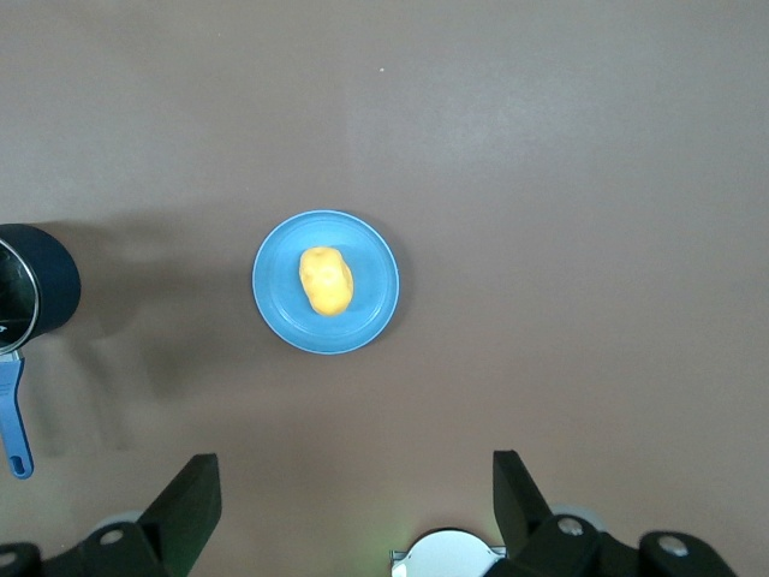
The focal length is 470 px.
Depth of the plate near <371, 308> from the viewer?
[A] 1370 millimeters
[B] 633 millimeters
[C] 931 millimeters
[B]
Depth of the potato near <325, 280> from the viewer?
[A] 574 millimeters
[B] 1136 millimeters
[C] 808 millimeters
[A]
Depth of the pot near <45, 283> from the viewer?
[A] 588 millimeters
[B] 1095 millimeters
[A]
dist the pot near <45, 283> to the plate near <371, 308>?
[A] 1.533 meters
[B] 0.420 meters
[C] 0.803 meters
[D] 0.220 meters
[B]
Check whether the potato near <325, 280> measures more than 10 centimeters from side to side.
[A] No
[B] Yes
[A]
